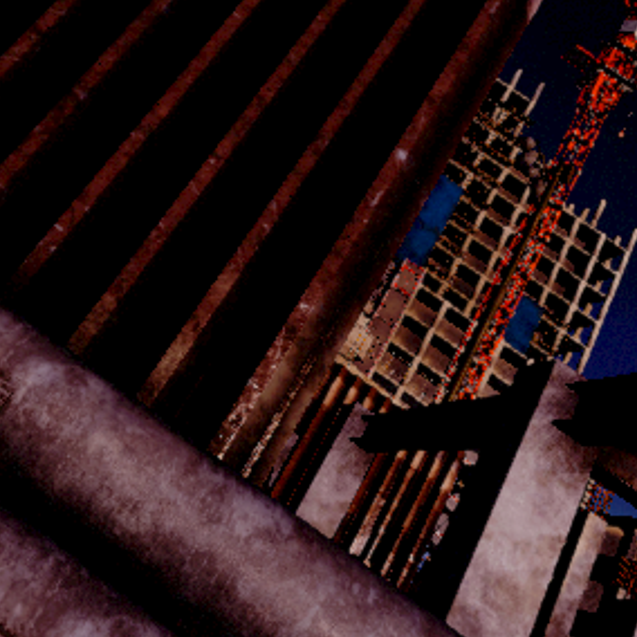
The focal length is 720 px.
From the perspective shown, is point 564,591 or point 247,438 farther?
point 564,591

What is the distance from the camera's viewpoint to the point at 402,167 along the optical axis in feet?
16.4

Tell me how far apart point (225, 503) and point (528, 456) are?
3.49 m

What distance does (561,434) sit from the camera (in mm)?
6486

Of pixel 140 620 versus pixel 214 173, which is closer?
pixel 140 620

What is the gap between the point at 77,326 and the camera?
415cm

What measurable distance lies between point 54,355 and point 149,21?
249 centimetres

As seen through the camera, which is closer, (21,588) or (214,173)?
(21,588)

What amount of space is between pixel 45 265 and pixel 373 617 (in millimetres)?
2515

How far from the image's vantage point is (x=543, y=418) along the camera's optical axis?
6.46m

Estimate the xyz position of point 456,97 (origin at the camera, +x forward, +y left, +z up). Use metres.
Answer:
(5.33, -1.03, 1.69)

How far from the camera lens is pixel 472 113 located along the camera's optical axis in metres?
5.59

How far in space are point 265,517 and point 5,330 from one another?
5.02 ft

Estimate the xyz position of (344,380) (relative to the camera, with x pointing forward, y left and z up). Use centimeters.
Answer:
(2169, -62, -155)

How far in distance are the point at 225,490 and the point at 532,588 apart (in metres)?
3.45

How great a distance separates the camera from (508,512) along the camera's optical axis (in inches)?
245

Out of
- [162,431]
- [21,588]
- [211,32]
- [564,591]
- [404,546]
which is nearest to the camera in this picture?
[21,588]

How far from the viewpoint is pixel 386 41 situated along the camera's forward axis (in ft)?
16.8

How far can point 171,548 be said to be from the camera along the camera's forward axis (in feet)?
11.3

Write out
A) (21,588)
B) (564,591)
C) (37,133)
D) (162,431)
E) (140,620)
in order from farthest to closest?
(564,591) → (37,133) → (162,431) → (140,620) → (21,588)

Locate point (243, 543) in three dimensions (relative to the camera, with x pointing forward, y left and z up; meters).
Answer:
(3.54, 0.37, -0.98)

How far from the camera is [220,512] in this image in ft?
11.6

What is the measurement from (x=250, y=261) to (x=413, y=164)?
4.73 feet
